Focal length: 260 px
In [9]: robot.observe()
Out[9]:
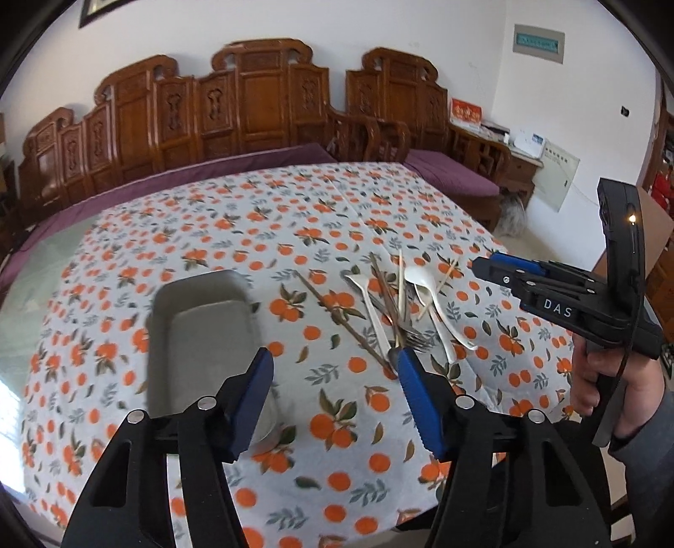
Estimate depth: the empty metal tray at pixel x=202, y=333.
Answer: 0.291 m.
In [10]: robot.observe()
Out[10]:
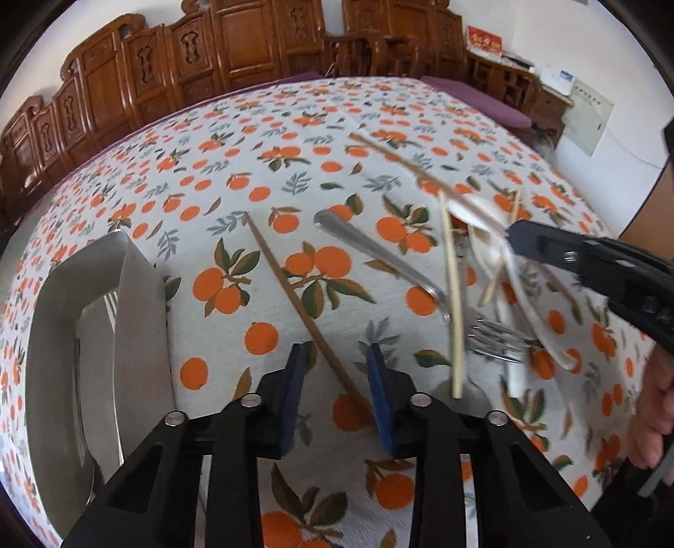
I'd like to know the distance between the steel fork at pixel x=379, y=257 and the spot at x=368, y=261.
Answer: 0.009 m.
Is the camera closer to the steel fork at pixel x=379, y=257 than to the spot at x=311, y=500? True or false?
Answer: False.
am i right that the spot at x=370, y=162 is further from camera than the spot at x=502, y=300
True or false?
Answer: True.
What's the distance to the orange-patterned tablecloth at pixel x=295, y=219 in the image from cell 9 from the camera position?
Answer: 0.489 m.
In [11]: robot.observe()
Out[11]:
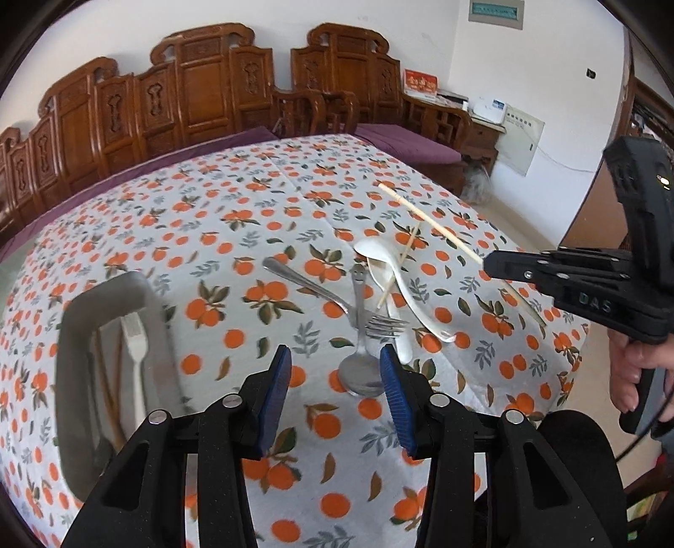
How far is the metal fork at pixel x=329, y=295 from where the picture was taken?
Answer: 0.270 m.
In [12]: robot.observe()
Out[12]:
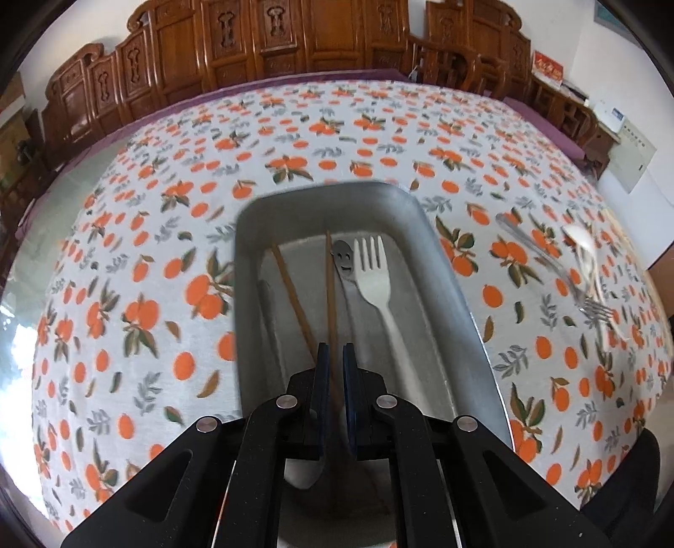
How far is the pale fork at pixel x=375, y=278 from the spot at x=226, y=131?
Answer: 0.352 m.
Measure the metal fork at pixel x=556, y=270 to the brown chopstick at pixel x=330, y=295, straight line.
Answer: 0.243 m.
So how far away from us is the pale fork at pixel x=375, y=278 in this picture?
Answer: 0.183 m.
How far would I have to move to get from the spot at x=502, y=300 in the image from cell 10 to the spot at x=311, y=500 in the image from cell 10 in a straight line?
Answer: 0.175 m.
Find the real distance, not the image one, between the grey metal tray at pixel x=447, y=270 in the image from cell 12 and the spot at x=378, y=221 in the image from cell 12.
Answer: 0.079 m.
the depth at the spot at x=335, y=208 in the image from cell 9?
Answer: 0.532 m.
